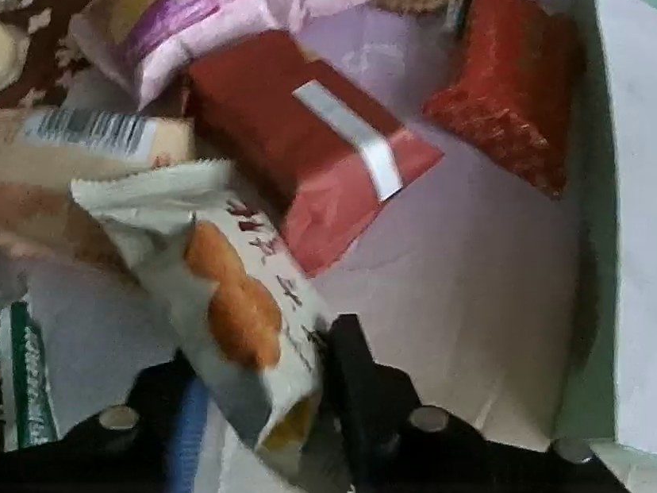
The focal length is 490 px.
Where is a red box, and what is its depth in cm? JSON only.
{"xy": [314, 148], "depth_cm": 13.7}
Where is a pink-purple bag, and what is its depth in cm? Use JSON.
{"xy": [195, 13], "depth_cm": 15.4}
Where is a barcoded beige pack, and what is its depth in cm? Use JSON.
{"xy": [52, 163], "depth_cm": 12.4}
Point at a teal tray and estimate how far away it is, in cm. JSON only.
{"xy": [599, 116], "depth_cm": 15.1}
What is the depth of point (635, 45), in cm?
19.8
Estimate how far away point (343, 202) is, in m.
0.139
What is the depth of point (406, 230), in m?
0.152
